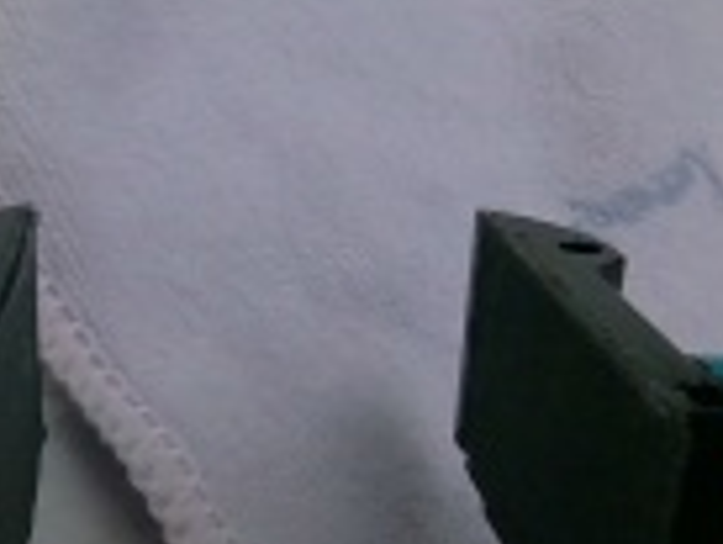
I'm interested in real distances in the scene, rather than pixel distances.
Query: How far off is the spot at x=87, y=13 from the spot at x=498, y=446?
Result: roughly 7.3 cm
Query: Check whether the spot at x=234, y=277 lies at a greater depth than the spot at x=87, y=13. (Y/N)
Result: N
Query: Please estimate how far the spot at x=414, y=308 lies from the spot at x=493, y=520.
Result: roughly 2.4 cm
